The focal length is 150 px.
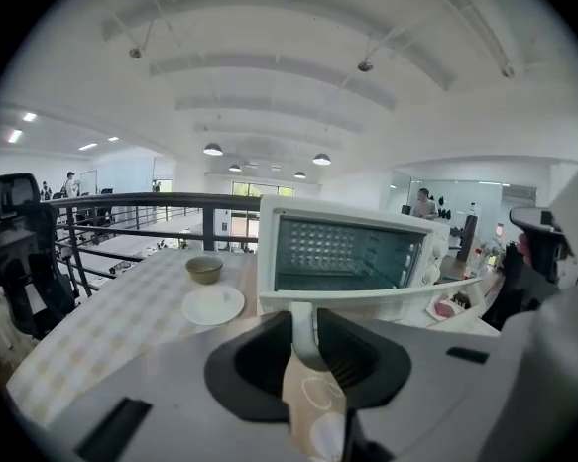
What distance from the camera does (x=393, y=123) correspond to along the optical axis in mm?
2688

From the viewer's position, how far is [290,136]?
15.166ft

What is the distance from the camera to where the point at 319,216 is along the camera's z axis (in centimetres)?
21.5

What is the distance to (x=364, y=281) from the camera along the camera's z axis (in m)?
0.467

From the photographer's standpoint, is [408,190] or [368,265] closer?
[368,265]

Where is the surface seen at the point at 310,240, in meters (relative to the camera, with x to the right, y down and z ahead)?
(0.072, 0.031, 0.491)

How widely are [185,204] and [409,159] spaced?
3724mm

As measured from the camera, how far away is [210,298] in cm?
34.9

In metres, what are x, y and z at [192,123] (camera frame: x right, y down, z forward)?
(-3.252, -3.559, 3.948)

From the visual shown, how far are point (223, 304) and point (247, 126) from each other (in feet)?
18.042

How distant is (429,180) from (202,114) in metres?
7.127

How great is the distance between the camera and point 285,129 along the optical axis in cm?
438.6

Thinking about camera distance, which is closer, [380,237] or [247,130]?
[380,237]

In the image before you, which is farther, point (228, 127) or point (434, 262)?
point (228, 127)

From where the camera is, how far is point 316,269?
508 millimetres

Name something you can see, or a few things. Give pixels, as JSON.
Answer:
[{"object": "handle post", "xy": [302, 328]}]

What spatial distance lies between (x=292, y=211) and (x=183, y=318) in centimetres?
33.3

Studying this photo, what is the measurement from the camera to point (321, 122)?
3.780 metres
